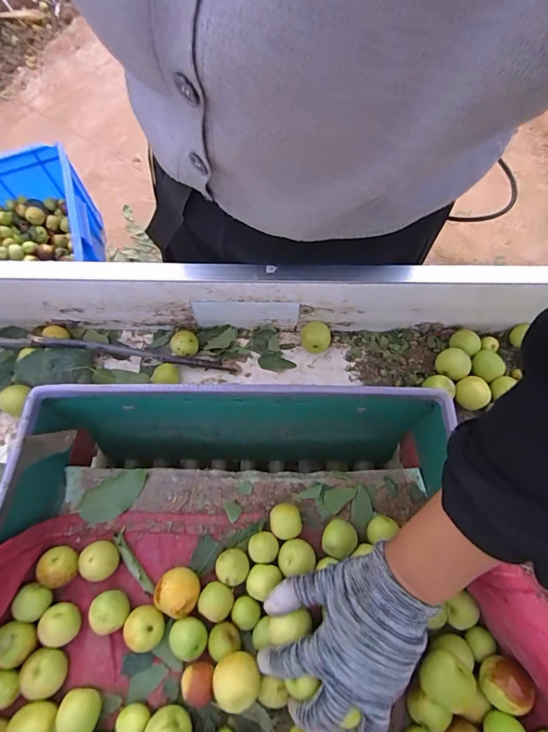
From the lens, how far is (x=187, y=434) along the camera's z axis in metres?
0.492

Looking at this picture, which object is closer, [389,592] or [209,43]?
[209,43]

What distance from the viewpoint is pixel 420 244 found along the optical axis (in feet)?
1.332

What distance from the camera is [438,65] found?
0.478 feet

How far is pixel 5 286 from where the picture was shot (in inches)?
16.55

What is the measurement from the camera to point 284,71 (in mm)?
157

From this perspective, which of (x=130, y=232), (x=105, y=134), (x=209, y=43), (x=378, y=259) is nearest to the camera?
(x=209, y=43)

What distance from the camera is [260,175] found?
234 mm

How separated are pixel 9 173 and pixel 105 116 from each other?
33.03 inches

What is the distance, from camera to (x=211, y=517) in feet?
1.348

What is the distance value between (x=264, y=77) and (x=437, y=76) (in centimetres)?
6.5

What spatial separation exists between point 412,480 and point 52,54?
209.2 cm

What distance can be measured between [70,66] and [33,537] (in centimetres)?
191.2

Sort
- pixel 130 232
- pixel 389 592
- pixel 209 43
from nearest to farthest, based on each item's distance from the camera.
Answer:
pixel 209 43, pixel 389 592, pixel 130 232

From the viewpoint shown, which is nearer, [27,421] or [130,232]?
[27,421]

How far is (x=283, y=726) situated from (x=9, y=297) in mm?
481

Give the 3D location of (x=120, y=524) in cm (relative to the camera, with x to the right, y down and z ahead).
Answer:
(-15.3, 15.8, 40.6)

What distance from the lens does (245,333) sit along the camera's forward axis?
49.7 centimetres

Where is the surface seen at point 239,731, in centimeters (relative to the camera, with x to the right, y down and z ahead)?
(-2.8, 29.4, 32.8)

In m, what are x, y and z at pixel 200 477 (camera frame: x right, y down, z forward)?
(-0.078, 0.117, 0.429)

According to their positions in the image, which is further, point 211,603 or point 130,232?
point 130,232

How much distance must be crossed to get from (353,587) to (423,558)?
0.191 ft

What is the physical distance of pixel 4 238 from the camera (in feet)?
2.946
